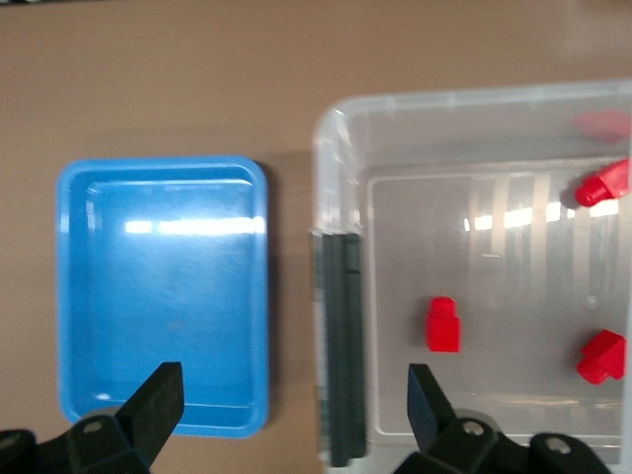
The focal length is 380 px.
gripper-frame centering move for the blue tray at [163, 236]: Left by 18.7 centimetres, up by 4.0 centimetres
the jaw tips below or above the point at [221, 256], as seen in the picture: Below
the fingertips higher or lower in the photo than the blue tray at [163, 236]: Lower
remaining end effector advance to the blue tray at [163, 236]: 32.3 centimetres
